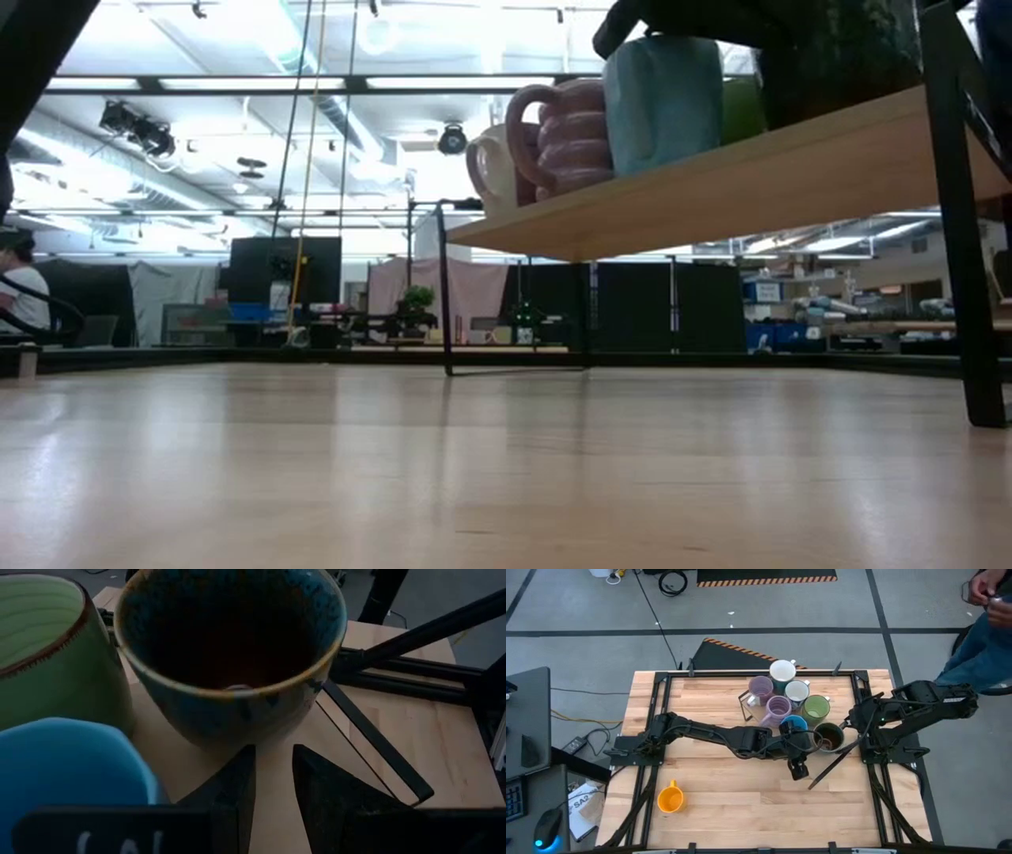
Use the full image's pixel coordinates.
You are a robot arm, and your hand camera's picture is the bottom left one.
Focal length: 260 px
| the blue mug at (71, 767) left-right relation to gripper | left |
